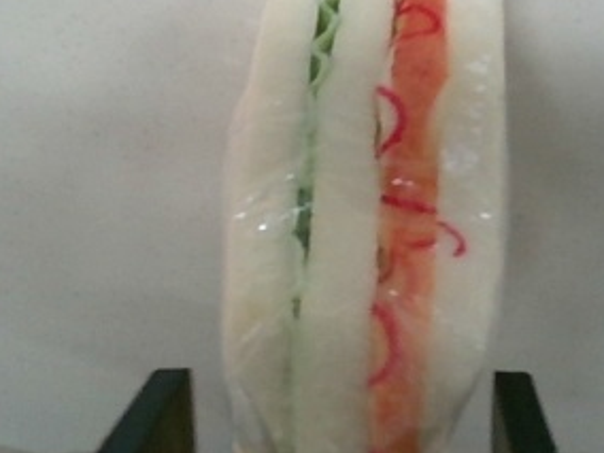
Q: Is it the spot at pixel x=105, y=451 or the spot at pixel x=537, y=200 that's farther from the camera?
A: the spot at pixel x=537, y=200
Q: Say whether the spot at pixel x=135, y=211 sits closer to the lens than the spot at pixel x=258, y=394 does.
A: no
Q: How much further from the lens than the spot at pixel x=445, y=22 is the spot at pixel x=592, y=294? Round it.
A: 3 inches
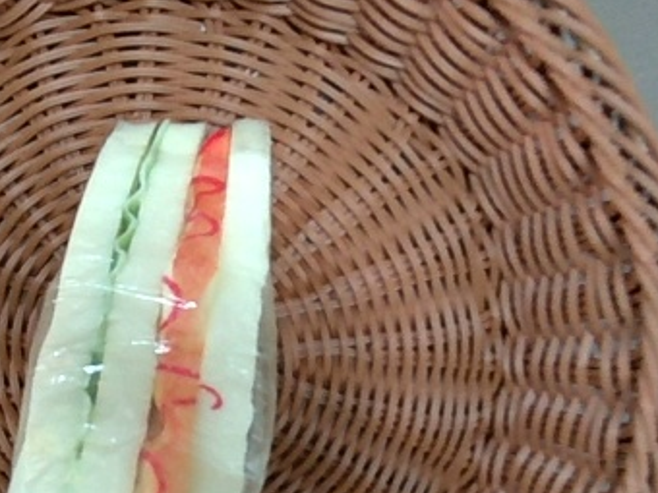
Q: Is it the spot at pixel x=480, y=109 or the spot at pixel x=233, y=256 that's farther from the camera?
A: the spot at pixel x=480, y=109
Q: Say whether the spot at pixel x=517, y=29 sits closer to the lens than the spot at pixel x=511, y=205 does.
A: yes
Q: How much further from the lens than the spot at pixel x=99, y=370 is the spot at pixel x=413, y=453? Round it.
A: 4 inches
